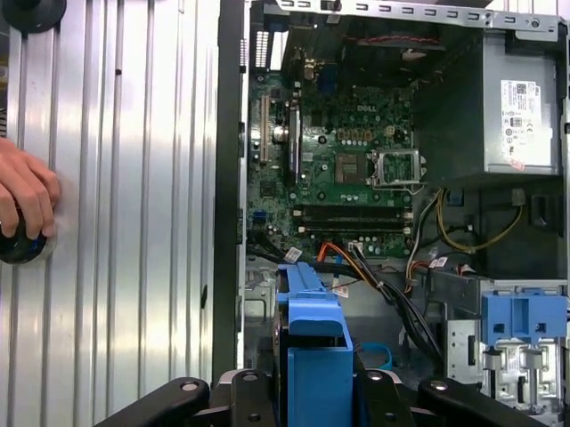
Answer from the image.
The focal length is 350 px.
Operator: Estimate depth: the spot at pixel (390, 395).
Robot: 10.3 cm
Operator: Estimate depth: the spot at pixel (334, 409).
Robot: 11.4 cm
Operator: Estimate depth: the spot at pixel (207, 65).
Robot: 48.1 cm
Operator: Estimate depth: the spot at pixel (70, 141).
Robot: 46.0 cm
Operator: Estimate depth: the spot at pixel (517, 404).
Robot: 33.8 cm
